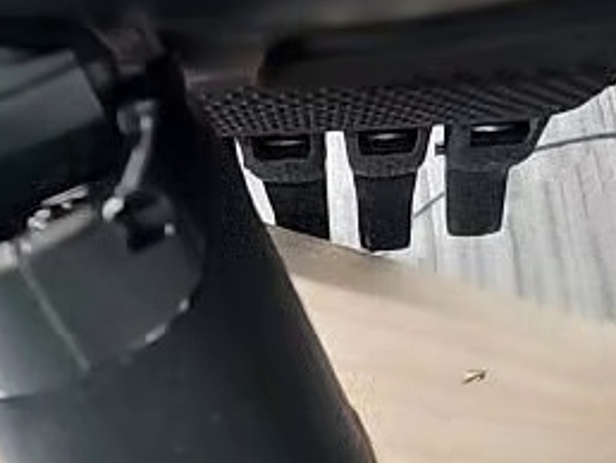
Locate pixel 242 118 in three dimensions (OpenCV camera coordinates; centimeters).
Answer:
(-0.8, -1.3, 8.7)

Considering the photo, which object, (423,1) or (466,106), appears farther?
(466,106)

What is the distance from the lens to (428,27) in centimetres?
6.3

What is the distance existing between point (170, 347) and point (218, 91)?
0.027 m

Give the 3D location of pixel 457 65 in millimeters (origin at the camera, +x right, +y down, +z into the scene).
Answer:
(14, -15, 70)

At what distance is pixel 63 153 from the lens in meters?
0.062

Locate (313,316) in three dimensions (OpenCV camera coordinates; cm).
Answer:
(0.1, 1.9, 16.2)

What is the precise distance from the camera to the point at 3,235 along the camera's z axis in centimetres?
6.3

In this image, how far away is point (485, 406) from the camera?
0.719 ft

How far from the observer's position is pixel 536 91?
81mm

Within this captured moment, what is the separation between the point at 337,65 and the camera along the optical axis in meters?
0.069

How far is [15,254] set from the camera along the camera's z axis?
57 mm

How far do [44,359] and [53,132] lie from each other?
0.019 m

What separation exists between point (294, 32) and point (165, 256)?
22mm

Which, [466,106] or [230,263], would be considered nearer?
[230,263]

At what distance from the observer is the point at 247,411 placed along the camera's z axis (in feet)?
0.214

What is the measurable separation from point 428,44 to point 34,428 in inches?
1.91

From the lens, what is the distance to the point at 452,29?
6.4 centimetres

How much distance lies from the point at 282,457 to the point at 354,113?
41 millimetres
